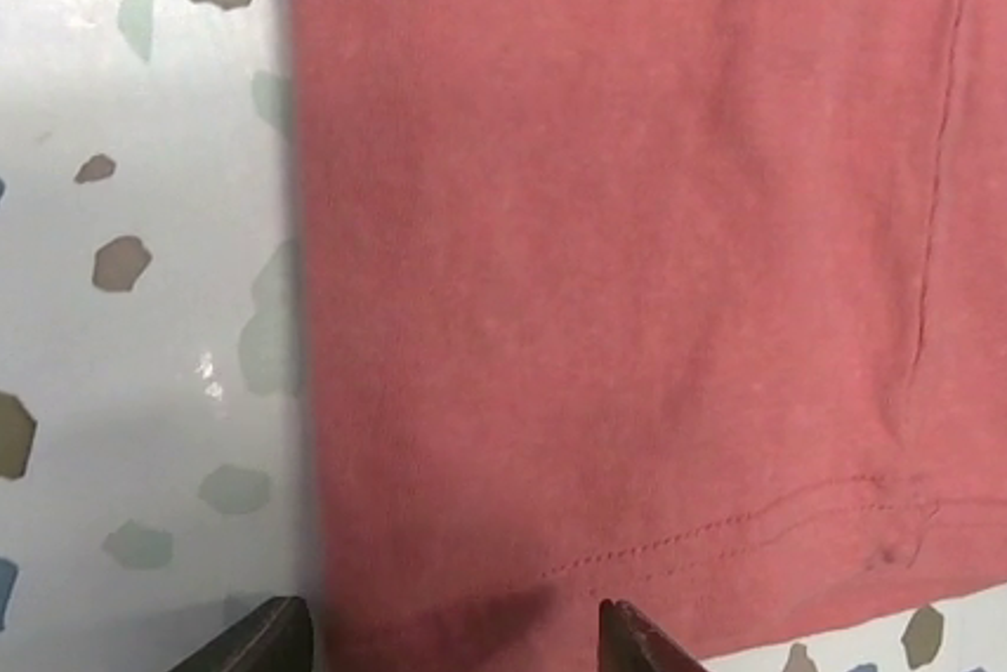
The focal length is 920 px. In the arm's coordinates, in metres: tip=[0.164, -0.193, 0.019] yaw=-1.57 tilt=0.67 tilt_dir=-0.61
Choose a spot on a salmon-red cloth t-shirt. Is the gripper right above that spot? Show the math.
Salmon-red cloth t-shirt: at (765, 239)
Spot straight below the gripper: (425, 588)
Gap right in the image: about 0.070 m
Gap up in the image: about 0.057 m
Image right, in the arm's axes = (cos(yaw), sin(yaw)) = (cos(-1.57), sin(-1.57)) = (0.001, -1.000)
Image up, in the arm's axes = (-sin(yaw), cos(yaw)) = (1.000, 0.001)
Move = gap right * image right + gap up * image up = 0.070 * (0.001, -1.000) + 0.057 * (1.000, 0.001) = (0.057, -0.070) m
Target = tip + move = (0.164, -0.193) + (0.057, -0.070) = (0.221, -0.263) m
Length of the move = sqrt(0.057^2 + (-0.070)^2) = 0.090 m
Lined up (within 0.02 m)? 0.090 >= 0.02, so no
